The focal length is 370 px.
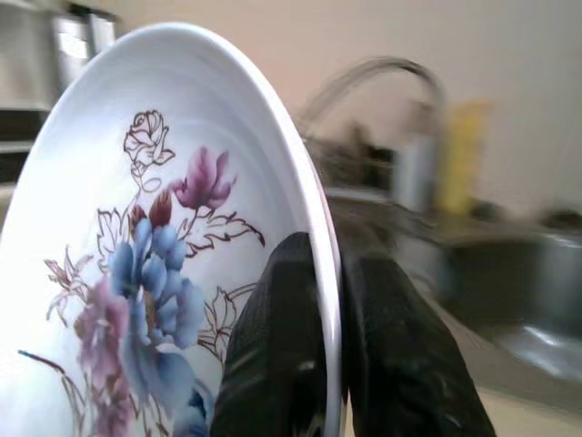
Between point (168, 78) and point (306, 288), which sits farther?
point (168, 78)

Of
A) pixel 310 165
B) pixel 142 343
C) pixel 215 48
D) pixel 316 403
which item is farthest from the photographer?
pixel 142 343

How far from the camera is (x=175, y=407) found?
12.1 cm

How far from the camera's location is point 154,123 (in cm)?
15.4

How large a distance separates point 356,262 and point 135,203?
0.389 ft

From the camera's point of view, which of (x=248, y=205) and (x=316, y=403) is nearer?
(x=316, y=403)

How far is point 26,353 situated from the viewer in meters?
0.17

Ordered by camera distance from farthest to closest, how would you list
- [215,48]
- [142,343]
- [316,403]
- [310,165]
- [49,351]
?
[49,351]
[142,343]
[215,48]
[310,165]
[316,403]

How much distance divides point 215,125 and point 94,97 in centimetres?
7.1

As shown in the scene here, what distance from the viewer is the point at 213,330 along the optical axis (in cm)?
11.9

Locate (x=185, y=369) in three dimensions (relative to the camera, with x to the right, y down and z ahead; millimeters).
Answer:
(-35, 51, 123)

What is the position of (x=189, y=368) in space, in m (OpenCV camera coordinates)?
(-0.033, 0.050, 0.122)

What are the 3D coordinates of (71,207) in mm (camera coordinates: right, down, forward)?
(-109, -4, 184)

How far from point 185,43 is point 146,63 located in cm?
3.0

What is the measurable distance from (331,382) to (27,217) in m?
0.19

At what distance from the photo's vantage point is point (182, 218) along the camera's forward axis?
0.451 ft

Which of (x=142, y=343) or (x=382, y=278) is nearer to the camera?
(x=382, y=278)

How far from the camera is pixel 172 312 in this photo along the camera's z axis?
0.427 feet

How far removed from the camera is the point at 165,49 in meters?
0.13

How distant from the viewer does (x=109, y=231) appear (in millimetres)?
169

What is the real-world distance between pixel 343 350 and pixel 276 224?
0.05 meters

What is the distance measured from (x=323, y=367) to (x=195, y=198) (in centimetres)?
9.0

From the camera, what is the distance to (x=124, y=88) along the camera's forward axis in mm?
155
